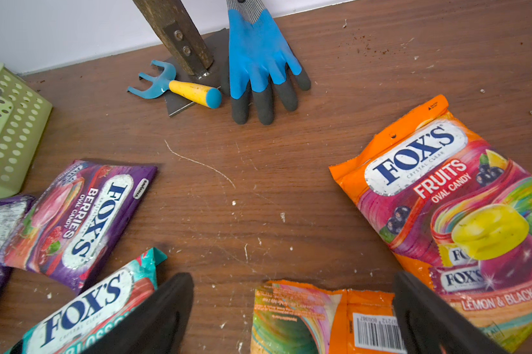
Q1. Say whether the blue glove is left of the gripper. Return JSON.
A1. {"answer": true}

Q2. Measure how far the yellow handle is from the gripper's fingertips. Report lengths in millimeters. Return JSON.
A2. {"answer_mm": 256}

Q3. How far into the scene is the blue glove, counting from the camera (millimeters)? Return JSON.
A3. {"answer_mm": 313}

